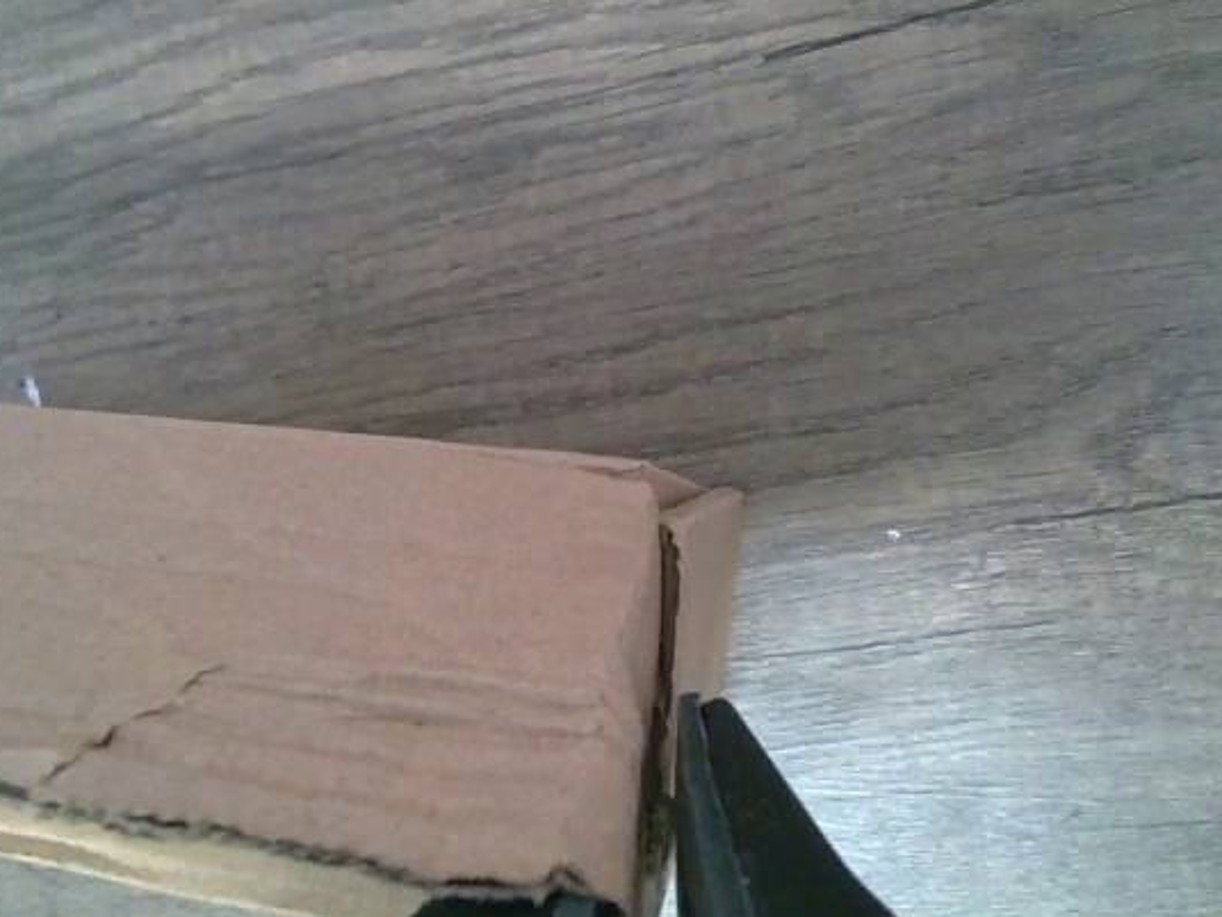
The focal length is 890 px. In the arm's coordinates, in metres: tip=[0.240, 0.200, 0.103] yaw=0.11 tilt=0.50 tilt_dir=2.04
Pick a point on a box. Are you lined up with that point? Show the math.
Box: pixel (299, 671)
Where the gripper would land: (650, 754)
Offset right in the image ≈ -0.032 m
Offset up in the image ≈ 0.011 m
Image right, in the arm's axes = (cos(yaw), sin(yaw)) = (cos(0.11), sin(0.11)) = (0.994, 0.110)
Image up, in the arm's axes = (-sin(yaw), cos(yaw)) = (-0.110, 0.994)
Move = offset right * image right + offset up * image up = -0.032 * (0.994, 0.110) + 0.011 * (-0.110, 0.994) = (-0.033, 0.007) m
New position = tip + move = (0.240, 0.200) + (-0.033, 0.007) = (0.207, 0.207) m
Length of the move = sqrt((-0.033)^2 + 0.007^2) = 0.034 m
Lined up (within 0.02 m)? 0.034 >= 0.02, so no
